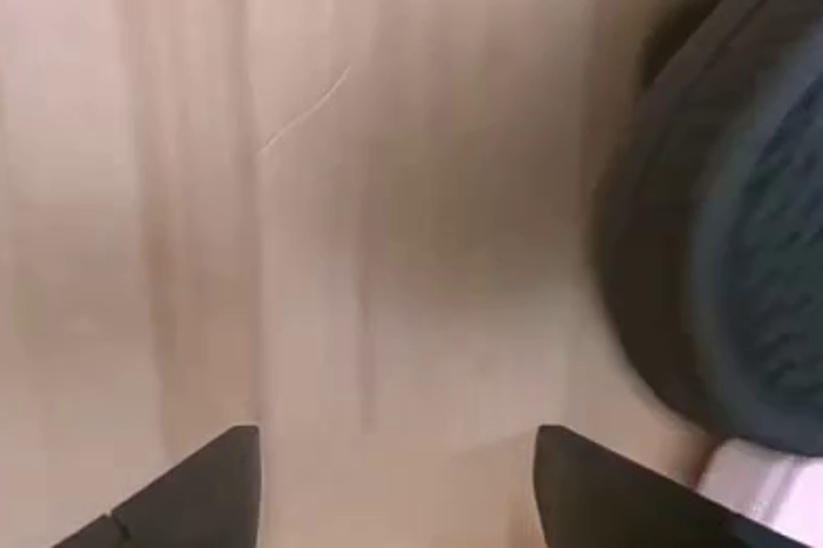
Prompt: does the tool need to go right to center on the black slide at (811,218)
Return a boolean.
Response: True

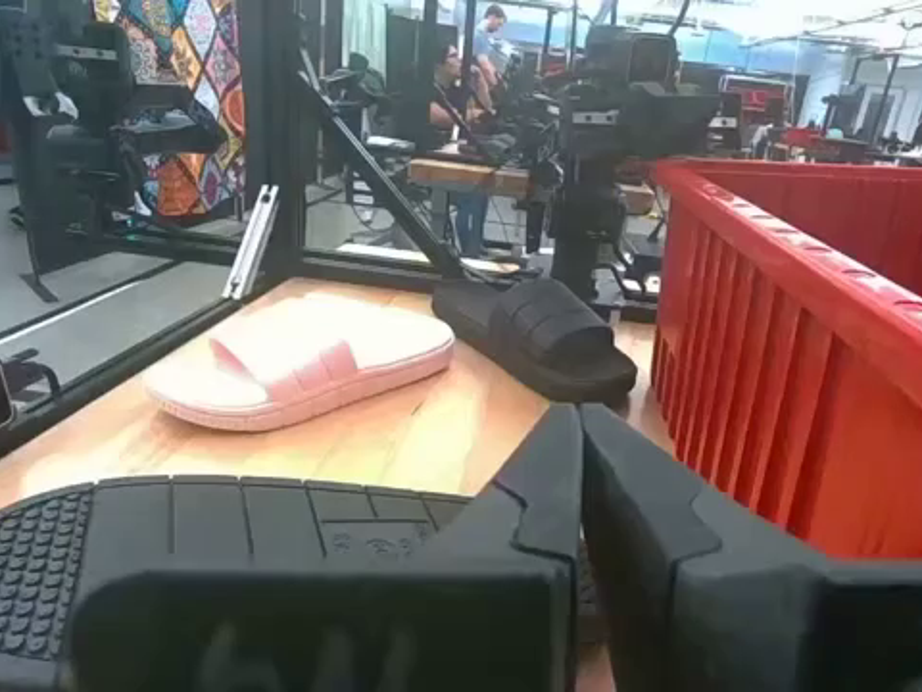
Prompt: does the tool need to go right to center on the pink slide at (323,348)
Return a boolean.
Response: False

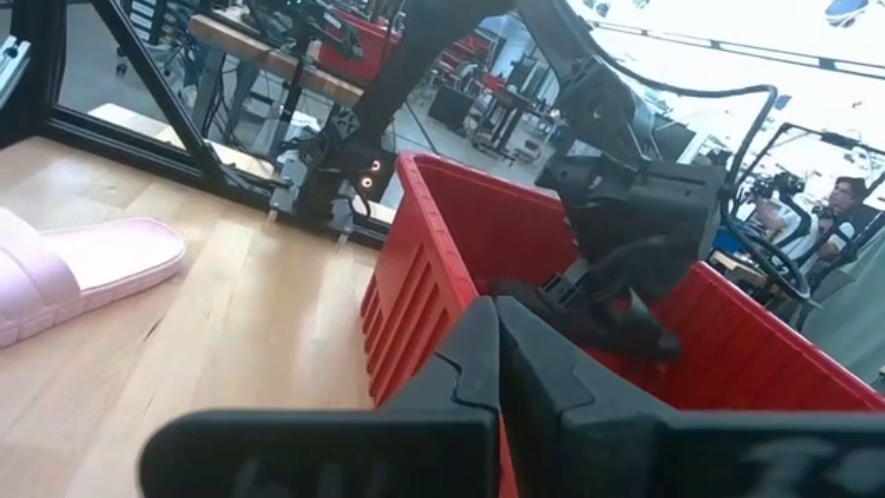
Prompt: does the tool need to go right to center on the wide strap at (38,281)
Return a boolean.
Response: False

